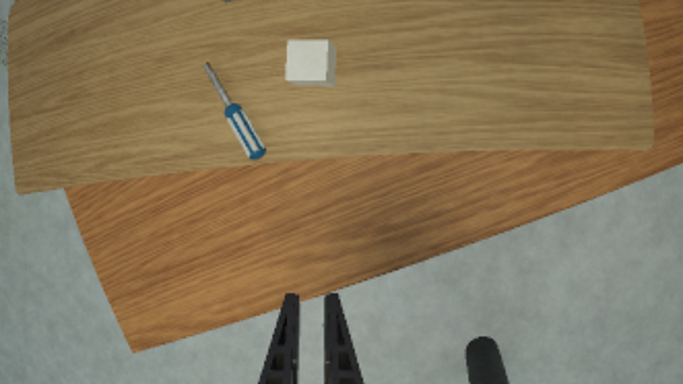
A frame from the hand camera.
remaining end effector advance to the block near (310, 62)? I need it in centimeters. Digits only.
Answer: 23.3
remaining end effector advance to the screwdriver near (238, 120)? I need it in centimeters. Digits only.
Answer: 24.0
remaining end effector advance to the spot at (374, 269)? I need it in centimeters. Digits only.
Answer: 17.1
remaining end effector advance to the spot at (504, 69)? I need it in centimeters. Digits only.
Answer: 23.0
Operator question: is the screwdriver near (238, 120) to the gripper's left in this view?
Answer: yes
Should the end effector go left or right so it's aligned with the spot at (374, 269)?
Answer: right
